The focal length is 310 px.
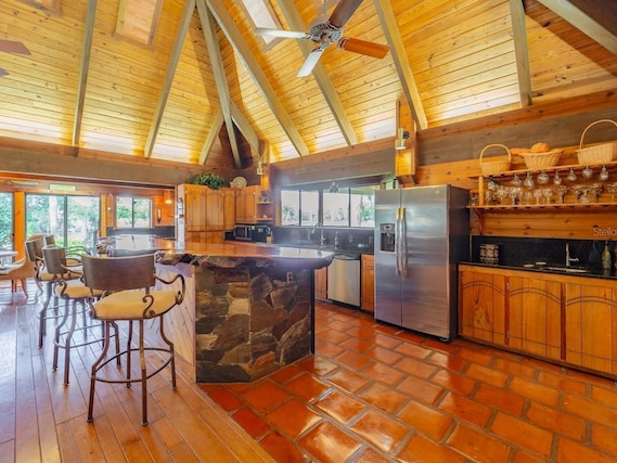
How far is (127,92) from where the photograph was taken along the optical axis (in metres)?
5.20

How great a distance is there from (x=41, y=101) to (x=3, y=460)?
5.18m

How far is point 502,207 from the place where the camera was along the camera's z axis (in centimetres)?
347

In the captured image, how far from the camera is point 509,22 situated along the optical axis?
3.19 m

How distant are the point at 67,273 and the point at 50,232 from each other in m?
6.61

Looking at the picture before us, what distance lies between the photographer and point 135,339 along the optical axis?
10.8 feet

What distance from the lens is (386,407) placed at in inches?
88.4

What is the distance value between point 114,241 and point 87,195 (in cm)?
591

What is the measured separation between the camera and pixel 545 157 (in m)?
3.23

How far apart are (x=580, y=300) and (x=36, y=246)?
538 cm

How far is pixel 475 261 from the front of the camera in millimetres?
3735

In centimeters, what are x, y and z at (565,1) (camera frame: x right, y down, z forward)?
(210, -189, 266)

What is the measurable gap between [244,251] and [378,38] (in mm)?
3196

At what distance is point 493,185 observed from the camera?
368 centimetres

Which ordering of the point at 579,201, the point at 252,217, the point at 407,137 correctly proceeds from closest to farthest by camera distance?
the point at 579,201 → the point at 407,137 → the point at 252,217

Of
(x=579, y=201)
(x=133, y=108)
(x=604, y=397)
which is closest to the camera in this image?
(x=604, y=397)

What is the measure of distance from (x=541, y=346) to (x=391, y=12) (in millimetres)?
3785

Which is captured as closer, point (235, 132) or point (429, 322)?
point (429, 322)

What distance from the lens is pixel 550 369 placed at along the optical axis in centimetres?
295

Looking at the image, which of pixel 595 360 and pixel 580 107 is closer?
pixel 595 360

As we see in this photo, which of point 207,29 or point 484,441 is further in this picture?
point 207,29

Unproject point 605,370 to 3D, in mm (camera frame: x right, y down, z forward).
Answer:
(2527, 1185, 2781)

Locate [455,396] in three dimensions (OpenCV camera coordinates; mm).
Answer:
(1111, 1249, 2413)
